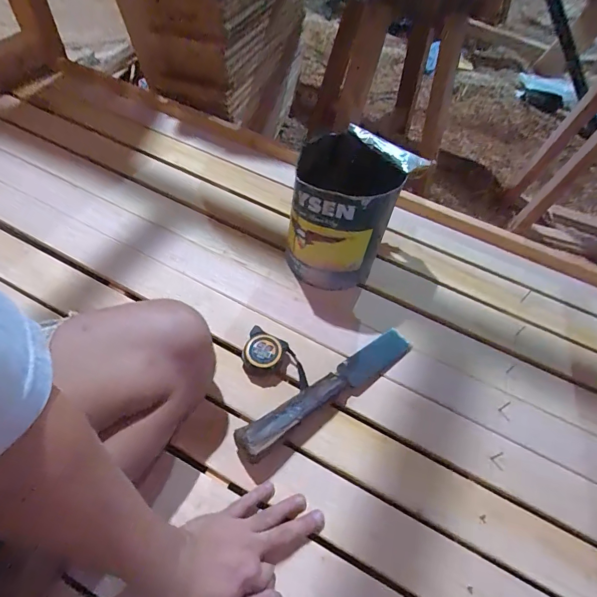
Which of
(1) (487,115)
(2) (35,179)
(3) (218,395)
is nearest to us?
(3) (218,395)

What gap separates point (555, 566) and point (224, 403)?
446 millimetres

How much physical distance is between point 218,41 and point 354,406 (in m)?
0.79

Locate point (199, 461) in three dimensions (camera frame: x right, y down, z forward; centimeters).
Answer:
(-12.7, 20.8, 49.2)

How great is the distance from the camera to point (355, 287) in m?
0.67

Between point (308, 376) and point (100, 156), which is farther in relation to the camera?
point (100, 156)

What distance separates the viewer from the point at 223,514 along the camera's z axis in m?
0.44

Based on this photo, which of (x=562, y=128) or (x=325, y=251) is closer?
(x=325, y=251)

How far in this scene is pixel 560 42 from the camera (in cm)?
169.8

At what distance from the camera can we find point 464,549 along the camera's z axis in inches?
18.01

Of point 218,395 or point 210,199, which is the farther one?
point 210,199

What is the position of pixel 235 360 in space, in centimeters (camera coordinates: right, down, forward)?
(-9.6, 9.3, 58.1)

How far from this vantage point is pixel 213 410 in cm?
53.2

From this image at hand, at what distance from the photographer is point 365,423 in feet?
1.77

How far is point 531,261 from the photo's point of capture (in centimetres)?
73.8

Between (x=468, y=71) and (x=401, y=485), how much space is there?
5.826 ft

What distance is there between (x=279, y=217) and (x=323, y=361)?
0.32m

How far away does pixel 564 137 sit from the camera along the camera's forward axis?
3.072 ft

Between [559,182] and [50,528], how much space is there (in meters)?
1.16

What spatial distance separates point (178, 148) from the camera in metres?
0.86

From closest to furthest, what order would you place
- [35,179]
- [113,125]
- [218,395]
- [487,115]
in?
[218,395] → [35,179] → [113,125] → [487,115]

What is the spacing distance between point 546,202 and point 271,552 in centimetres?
106.6

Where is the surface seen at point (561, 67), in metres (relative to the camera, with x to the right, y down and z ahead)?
(1.260, -1.104, 1.840)
